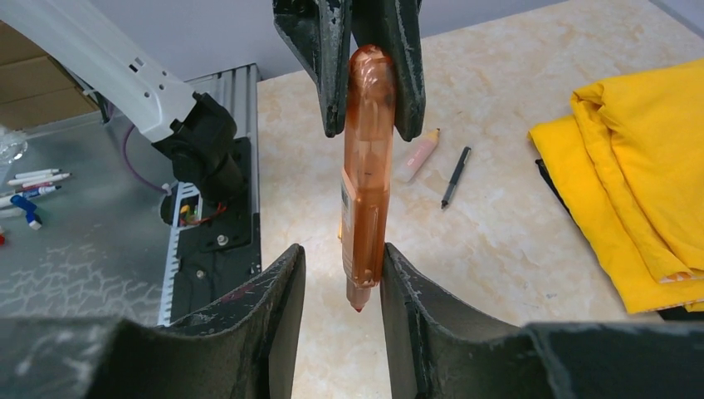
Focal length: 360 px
(1) Taking leftward in the camera view as positive, is the sideways position of the thin dark pen at pixel column 456, row 176 minus that of the gripper positive or negative?
Solution: Negative
(2) For the thick translucent orange marker at pixel column 366, row 191 and the paler orange marker at pixel column 418, row 153 to be equally far from the camera by moving only the thick translucent orange marker at pixel column 366, row 191, should the thick translucent orange marker at pixel column 366, row 191 go toward the camera or away from the camera?
Solution: Away from the camera
